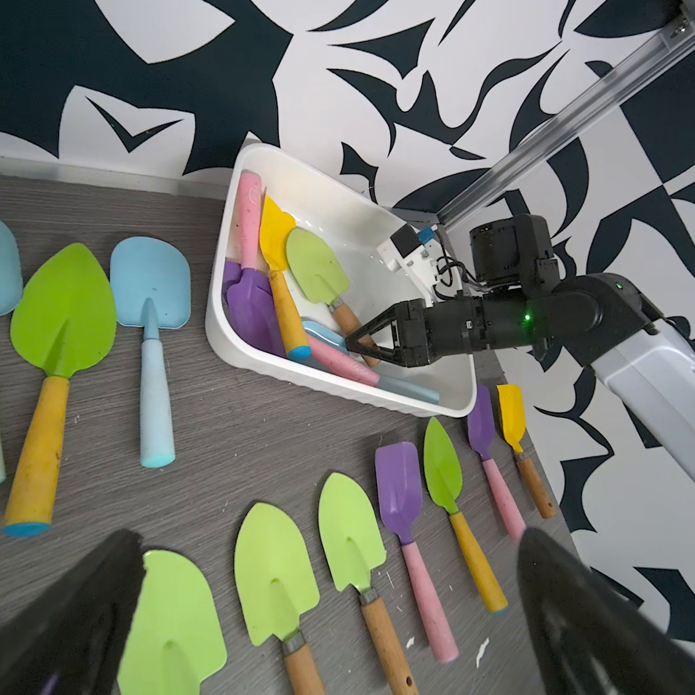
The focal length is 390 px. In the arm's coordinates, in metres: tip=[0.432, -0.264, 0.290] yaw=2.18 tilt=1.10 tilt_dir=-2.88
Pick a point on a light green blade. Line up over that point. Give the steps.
Light green blade: at (315, 267)
Spot straight below the gripper: (121, 569)
Gap right in the picture ≈ 0.150 m
Gap up in the picture ≈ 0.311 m
Picture right, in the arm's axes = (cos(yaw), sin(yaw)) = (cos(2.18), sin(2.18)) = (-0.572, 0.820)
Picture up, in the arm's axes = (-sin(yaw), cos(yaw)) = (-0.820, -0.572)
Move = gap right · picture right + gap up · picture up = 0.150 · (-0.572, 0.820) + 0.311 · (-0.820, -0.572) = (-0.341, -0.055) m
Goal = tip + move = (0.432, -0.264) + (-0.341, -0.055) = (0.091, -0.319) m
Length of the move = √((-0.341)² + (-0.055)²) = 0.345 m
Lined up to begin with (within 0.02 m)? 0.345 ≥ 0.02, so no
